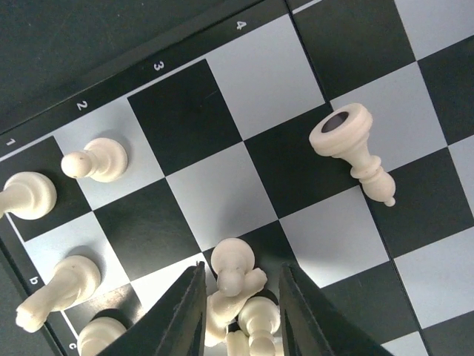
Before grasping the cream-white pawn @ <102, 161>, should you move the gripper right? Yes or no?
No

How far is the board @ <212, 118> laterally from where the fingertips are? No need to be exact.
Estimate: 1 cm left.

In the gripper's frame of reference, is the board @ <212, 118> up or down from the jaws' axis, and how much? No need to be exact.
The up/down move of the end effector in its own frame that lines it up with the board @ <212, 118> is 5 cm up.

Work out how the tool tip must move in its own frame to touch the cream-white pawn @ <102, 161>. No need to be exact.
The gripper should go 5 cm left, 4 cm up and 2 cm forward.

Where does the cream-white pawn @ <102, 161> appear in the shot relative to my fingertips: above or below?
The cream-white pawn @ <102, 161> appears above the fingertips in the shot.

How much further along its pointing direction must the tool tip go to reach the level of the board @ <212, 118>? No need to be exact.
Still 3 cm.

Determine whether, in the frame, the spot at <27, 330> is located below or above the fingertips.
In the frame, the spot at <27, 330> is below the fingertips.

